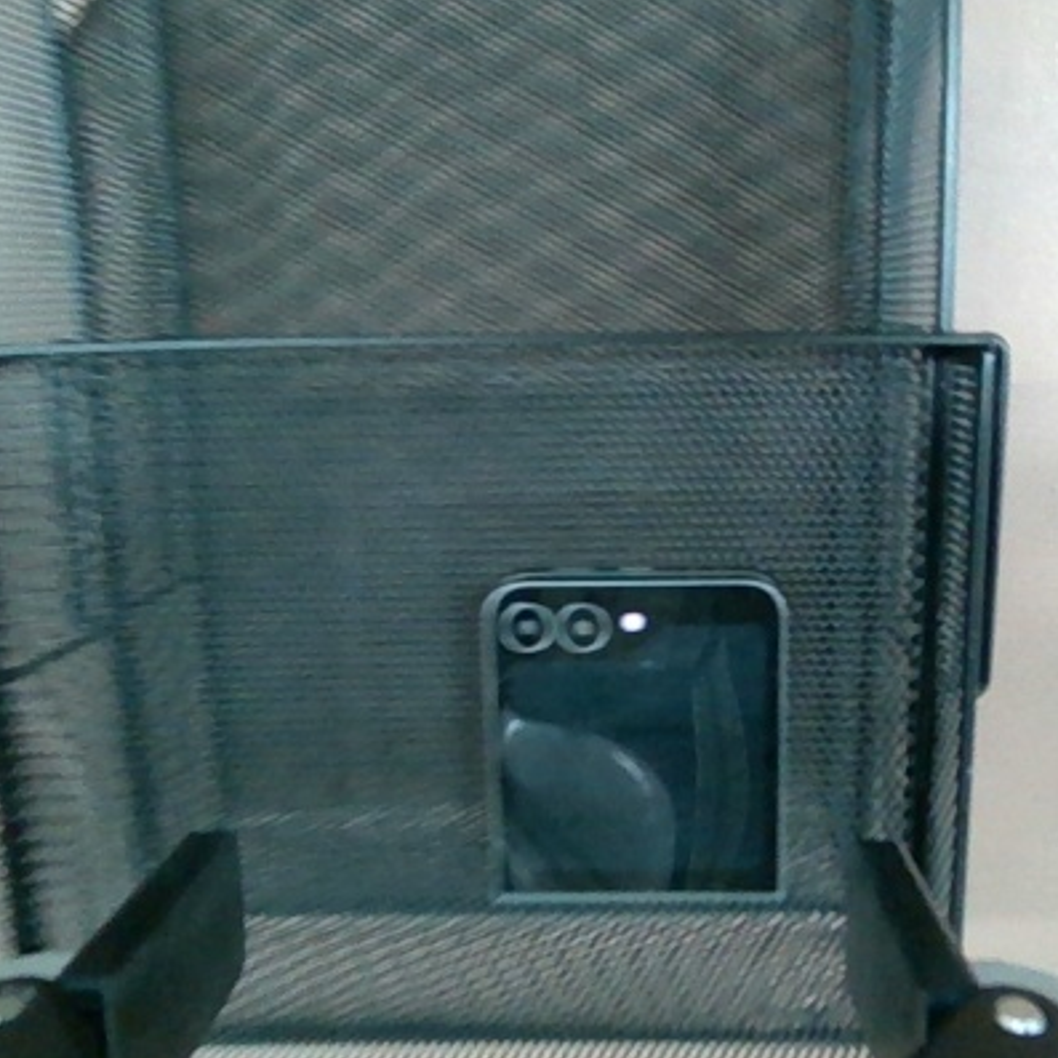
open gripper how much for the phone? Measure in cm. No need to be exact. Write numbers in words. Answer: seven centimetres
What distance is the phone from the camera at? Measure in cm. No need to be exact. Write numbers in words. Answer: twenty-five centimetres
